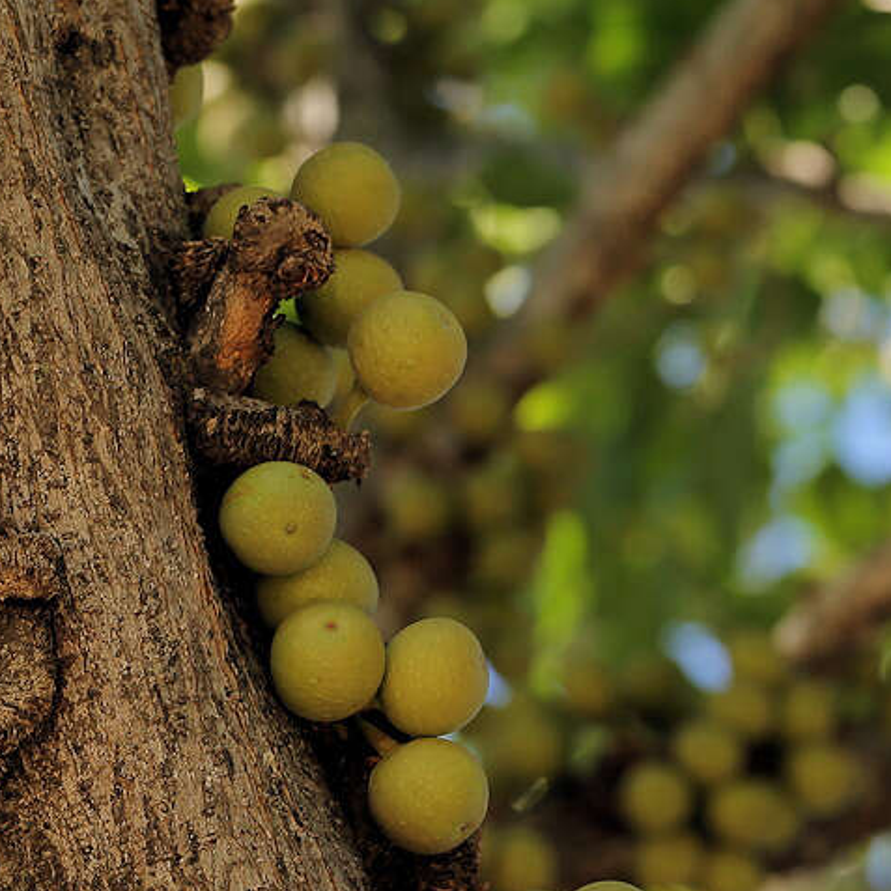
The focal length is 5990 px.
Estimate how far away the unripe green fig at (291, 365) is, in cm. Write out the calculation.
Opposite edges: (255, 374), (339, 374)
Physical span ≈ 2.0 cm
Apparent span = 339 - 255 = 84 px
Distance from the camera = focal length · physical span / apparent span = 5990 · 2.0 / 84 = 142.6 cm
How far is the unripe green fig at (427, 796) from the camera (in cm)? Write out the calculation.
Opposite edges: (367, 796), (488, 796)
Physical span ≈ 2.8 cm
Apparent span = 488 - 367 = 121 px
Distance from the camera = focal length · physical span / apparent span = 5990 · 2.8 / 121 = 138.6 cm
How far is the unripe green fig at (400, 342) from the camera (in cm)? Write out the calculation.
Opposite edges: (407, 290), (407, 411)
Physical span ≈ 2.9 cm
Apparent span = 411 - 290 = 121 px
Distance from the camera = focal length · physical span / apparent span = 5990 · 2.9 / 121 = 143.6 cm
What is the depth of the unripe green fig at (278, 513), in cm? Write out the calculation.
Opposite edges: (218, 519), (337, 519)
Physical span ≈ 2.7 cm
Apparent span = 337 - 218 = 119 px
Distance from the camera = focal length · physical span / apparent span = 5990 · 2.7 / 119 = 135.9 cm
